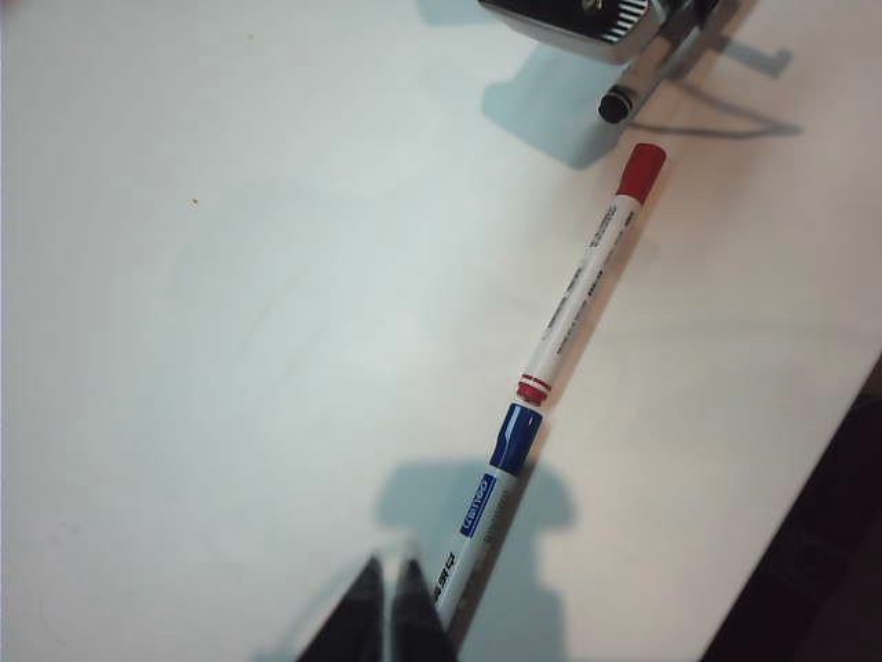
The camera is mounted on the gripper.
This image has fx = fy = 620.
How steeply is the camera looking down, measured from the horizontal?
69 deg
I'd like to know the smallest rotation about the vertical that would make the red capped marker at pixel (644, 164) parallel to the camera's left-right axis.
61 deg
